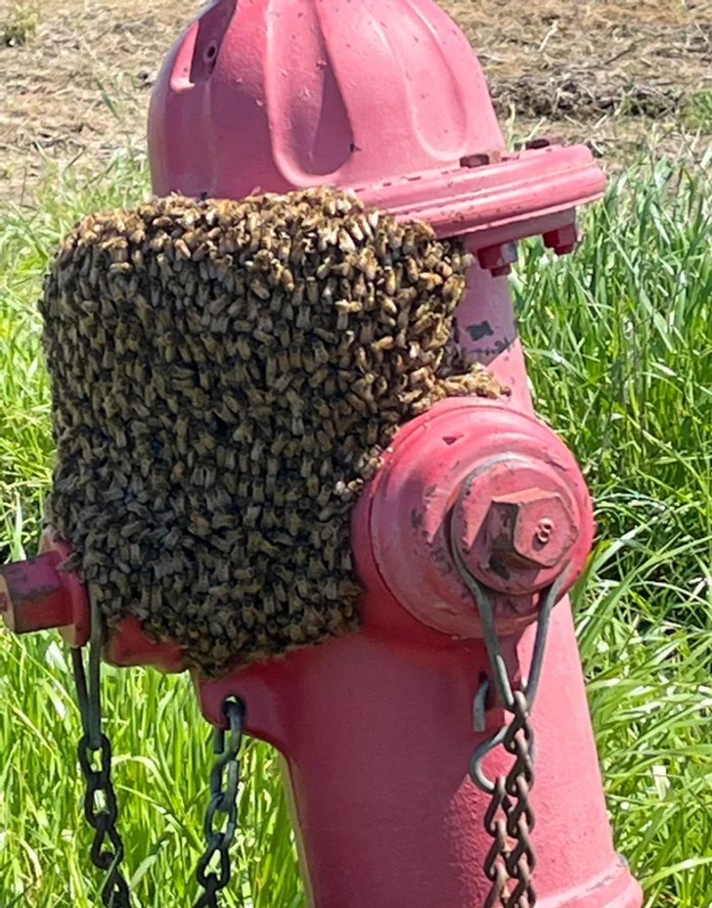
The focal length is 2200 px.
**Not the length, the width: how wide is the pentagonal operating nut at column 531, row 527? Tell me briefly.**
It measures about 4.3 cm.

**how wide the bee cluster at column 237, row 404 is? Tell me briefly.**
I'd say 23.5 cm.

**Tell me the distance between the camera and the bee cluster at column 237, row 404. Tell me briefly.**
Maybe 107.3 cm.

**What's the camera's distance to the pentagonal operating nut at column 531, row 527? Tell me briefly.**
It's 103.2 cm away.

